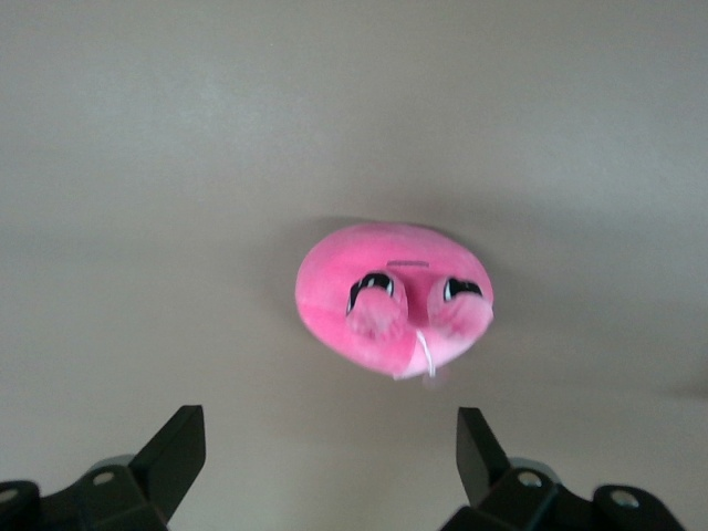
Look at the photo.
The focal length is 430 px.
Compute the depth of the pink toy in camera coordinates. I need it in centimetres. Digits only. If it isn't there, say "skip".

31.3

